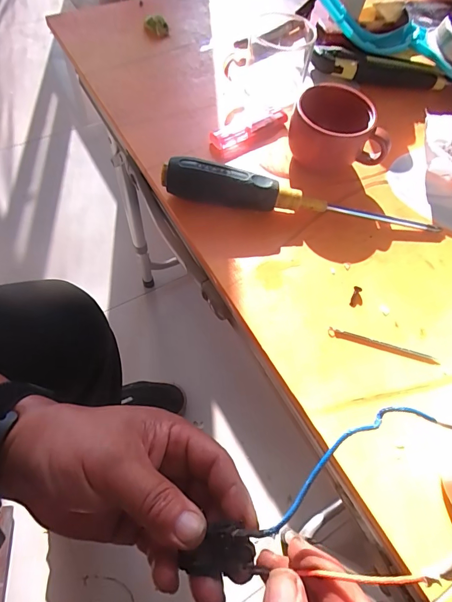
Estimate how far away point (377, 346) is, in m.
0.259
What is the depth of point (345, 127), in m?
0.296
